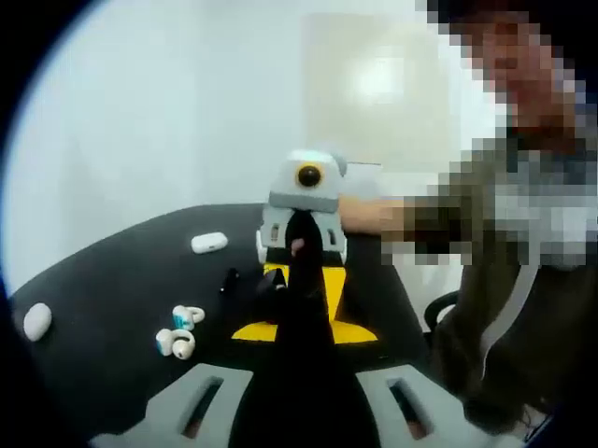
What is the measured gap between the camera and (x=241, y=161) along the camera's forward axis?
709mm

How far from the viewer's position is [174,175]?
0.639 metres

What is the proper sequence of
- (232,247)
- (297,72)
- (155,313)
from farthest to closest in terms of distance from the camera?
(297,72), (232,247), (155,313)

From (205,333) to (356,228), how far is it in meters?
0.280

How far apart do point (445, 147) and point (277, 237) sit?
0.793 m

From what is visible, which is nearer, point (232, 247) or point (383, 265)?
point (383, 265)

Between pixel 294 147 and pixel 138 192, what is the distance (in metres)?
0.584

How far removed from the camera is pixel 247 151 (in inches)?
27.38

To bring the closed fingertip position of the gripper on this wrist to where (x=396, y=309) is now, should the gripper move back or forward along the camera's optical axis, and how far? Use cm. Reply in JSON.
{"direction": "forward", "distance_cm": 2.5}

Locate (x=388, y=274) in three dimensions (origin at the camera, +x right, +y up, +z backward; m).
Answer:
(0.095, -0.051, -0.209)

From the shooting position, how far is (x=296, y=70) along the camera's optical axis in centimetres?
57.9

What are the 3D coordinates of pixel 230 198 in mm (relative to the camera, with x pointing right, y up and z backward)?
(-306, 129, -756)

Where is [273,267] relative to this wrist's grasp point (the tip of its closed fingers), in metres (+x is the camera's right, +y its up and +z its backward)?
(-0.023, 0.020, -0.031)

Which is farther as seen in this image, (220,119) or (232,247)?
(220,119)

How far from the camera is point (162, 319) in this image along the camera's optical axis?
0.124 meters

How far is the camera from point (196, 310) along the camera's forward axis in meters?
0.138

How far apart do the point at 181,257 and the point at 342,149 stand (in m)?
0.617

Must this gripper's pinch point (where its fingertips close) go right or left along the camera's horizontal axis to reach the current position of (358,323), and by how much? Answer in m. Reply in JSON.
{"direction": "right", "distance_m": 0.043}

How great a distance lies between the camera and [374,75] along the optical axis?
1.814ft

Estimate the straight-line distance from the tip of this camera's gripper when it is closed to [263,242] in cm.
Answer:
7.5

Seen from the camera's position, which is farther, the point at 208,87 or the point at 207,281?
the point at 208,87

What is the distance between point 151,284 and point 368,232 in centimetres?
33.5

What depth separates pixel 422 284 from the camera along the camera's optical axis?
74.1 centimetres

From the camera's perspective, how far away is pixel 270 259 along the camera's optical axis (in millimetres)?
162

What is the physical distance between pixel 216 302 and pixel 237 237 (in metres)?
0.193

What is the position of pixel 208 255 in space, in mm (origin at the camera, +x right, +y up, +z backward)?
(-142, -37, -263)

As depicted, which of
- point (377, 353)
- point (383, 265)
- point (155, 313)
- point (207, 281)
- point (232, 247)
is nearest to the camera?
point (377, 353)
